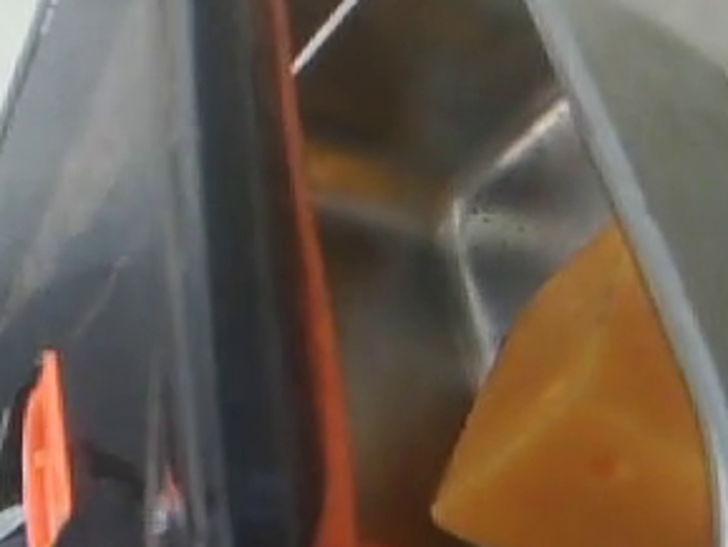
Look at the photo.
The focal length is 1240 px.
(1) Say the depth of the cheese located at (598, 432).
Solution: Estimated at 6.9 inches.
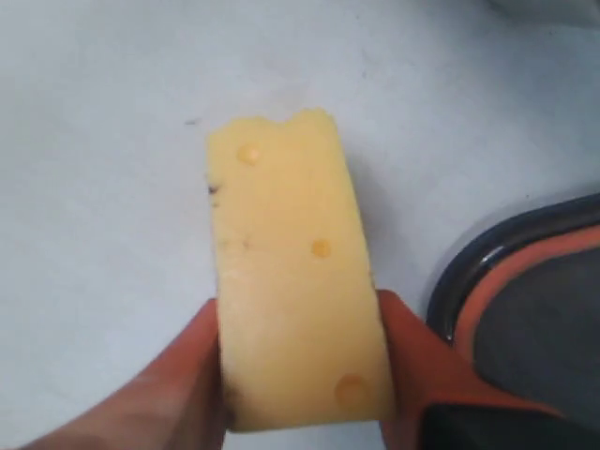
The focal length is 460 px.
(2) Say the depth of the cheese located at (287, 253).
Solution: Estimated at 3.7 inches.
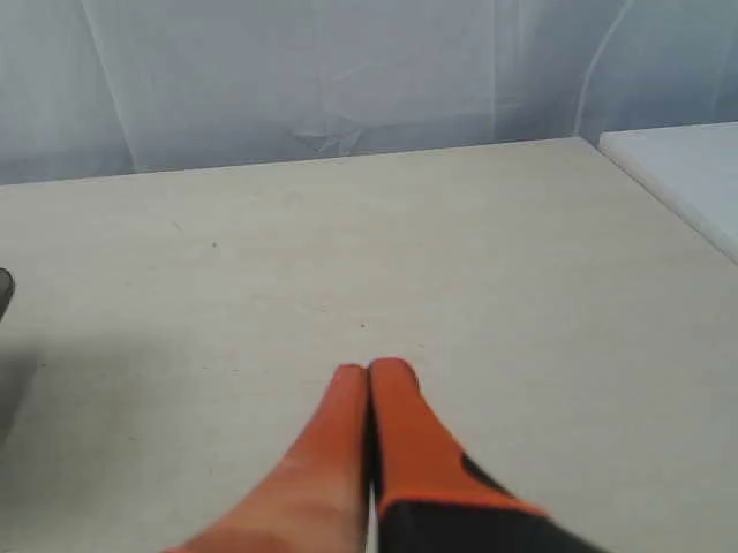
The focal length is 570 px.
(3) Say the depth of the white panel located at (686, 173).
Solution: Estimated at 23.9 inches.
